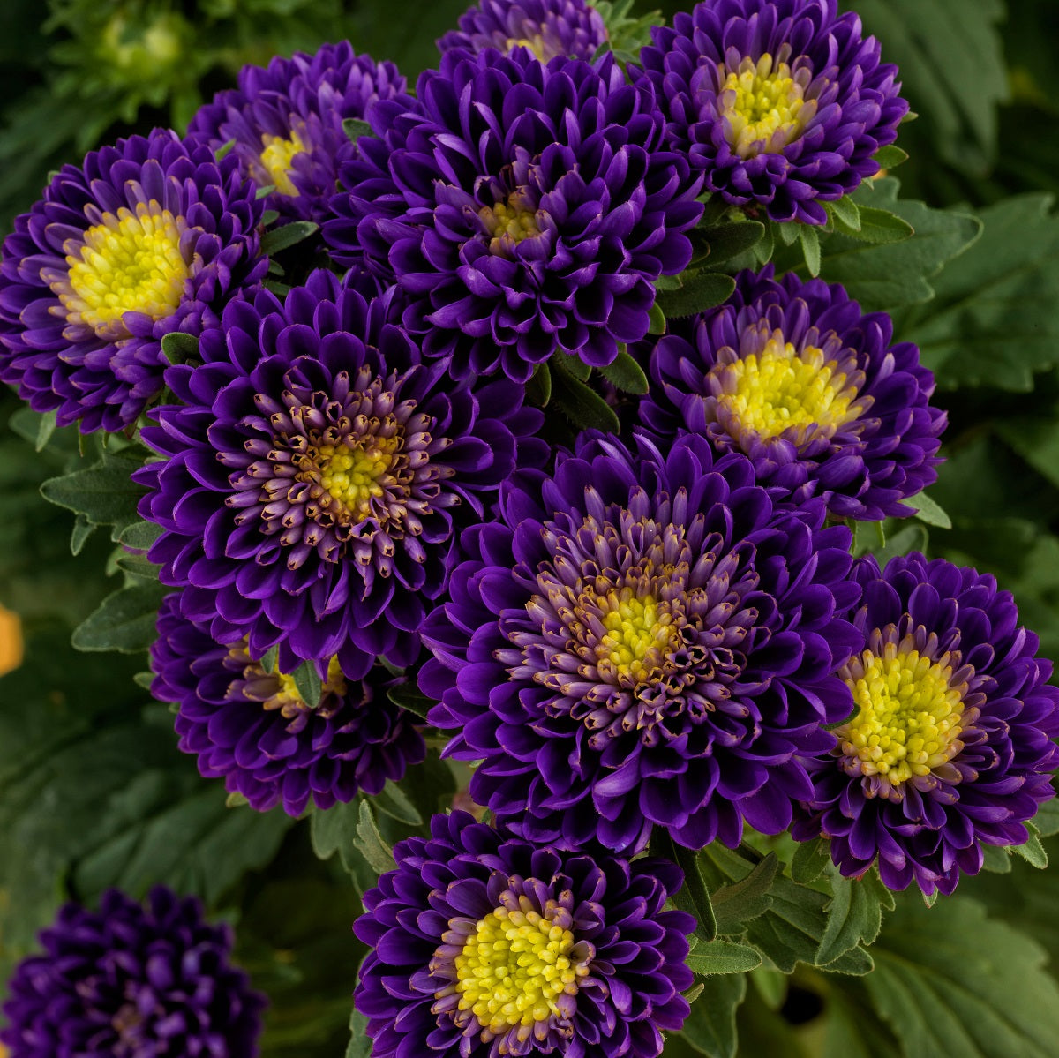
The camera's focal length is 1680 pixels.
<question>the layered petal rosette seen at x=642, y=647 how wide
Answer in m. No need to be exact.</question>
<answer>Approx. 0.07 meters.</answer>
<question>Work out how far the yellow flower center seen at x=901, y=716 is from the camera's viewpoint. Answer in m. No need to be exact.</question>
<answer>Approx. 0.27 meters.</answer>
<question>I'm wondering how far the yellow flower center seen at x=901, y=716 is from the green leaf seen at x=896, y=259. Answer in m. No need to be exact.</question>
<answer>Approx. 0.12 meters.</answer>
